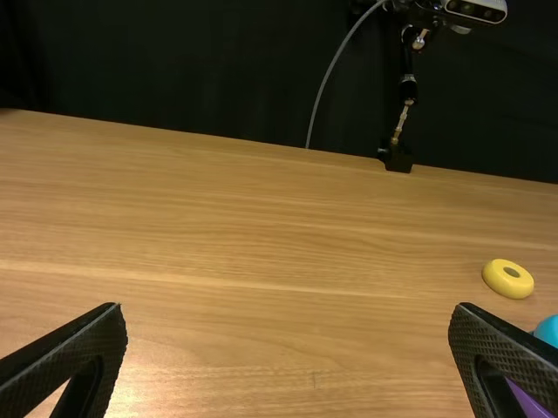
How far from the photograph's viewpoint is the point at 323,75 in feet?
2.092

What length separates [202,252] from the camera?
33.9cm

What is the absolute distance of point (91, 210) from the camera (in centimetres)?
36.6

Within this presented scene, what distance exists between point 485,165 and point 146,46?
740 mm

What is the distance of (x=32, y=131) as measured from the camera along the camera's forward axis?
0.495 m

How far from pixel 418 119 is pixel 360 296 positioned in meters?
0.514

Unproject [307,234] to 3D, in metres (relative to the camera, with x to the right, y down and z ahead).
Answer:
(0.030, 0.032, 0.396)

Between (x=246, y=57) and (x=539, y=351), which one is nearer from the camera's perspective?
(x=539, y=351)

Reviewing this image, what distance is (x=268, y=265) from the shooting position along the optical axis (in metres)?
0.341

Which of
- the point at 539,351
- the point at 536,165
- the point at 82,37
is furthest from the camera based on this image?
the point at 536,165

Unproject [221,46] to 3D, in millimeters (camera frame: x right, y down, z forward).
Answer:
(-109, -288, 607)

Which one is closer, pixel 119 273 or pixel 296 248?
pixel 119 273

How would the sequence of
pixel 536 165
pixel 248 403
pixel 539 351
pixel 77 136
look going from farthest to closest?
pixel 536 165 → pixel 77 136 → pixel 248 403 → pixel 539 351

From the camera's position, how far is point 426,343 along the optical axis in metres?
0.289

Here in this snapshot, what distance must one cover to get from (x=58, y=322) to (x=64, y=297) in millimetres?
25

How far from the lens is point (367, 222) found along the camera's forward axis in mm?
442

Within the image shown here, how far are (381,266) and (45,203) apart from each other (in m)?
0.366

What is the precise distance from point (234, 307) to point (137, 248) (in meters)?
0.116

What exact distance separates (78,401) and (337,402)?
0.687 ft

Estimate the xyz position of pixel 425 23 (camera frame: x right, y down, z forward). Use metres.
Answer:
(0.194, -0.249, 0.458)

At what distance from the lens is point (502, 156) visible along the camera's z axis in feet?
2.450

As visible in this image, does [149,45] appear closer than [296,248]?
No

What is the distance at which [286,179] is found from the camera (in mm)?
502
